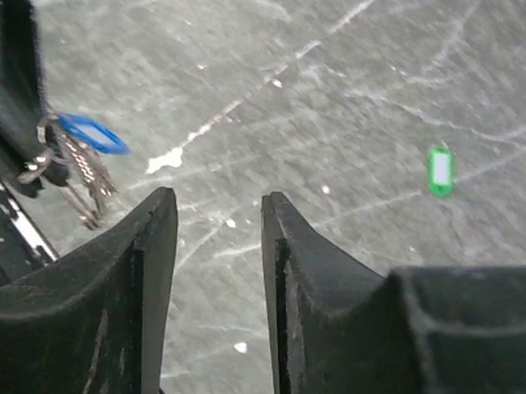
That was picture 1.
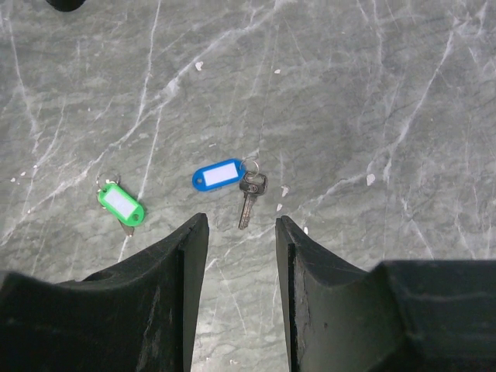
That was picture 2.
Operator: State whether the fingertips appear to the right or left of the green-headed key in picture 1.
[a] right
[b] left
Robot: [b]
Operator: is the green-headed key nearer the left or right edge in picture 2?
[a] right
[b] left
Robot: [b]
